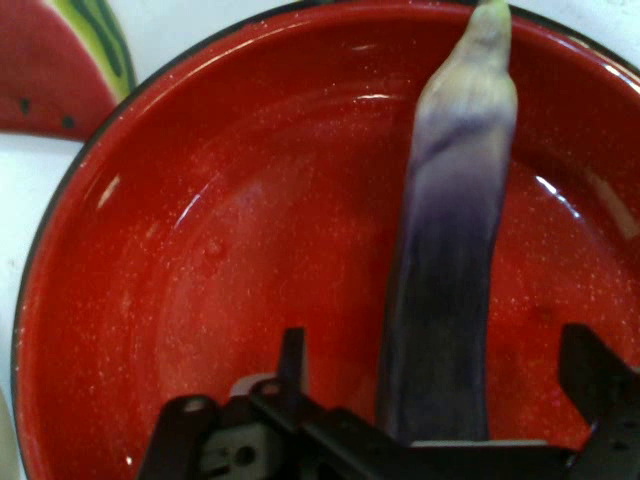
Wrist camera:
Tell me how far into the scene the eggplant at 449,249 sits, measured from the camera. 19.2cm
the depth at the watermelon slice at 49,60? 21.0cm
What distance separates pixel 174,393 from the camera? 23.2cm
the depth at pixel 327,331? 22.6cm
Find the distance between pixel 71,464 and the camera. 21.6cm
Pixel 617,41 — depth? 21.2cm
